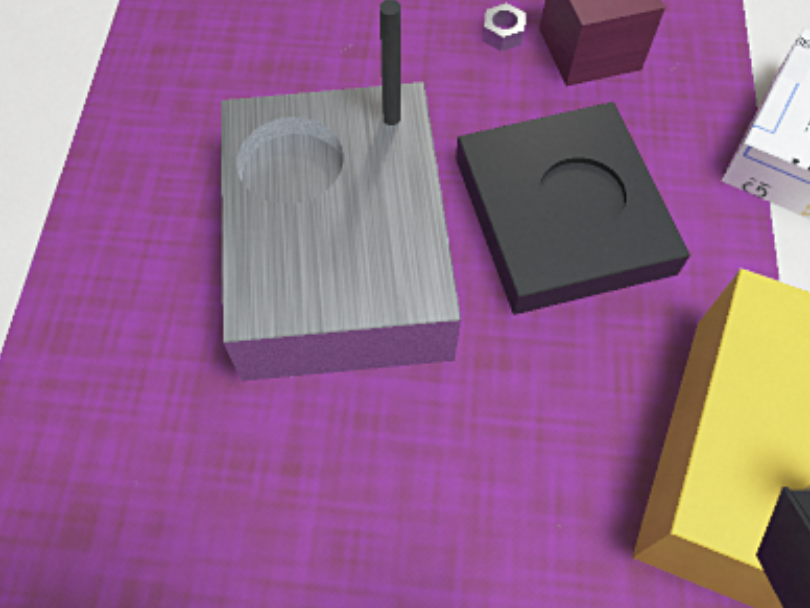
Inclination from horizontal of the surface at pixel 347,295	0 deg
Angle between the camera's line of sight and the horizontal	63 deg
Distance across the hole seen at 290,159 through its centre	43 mm
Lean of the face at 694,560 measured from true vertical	0 deg
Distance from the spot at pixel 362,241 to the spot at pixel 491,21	156 mm
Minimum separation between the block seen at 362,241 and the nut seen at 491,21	66 mm
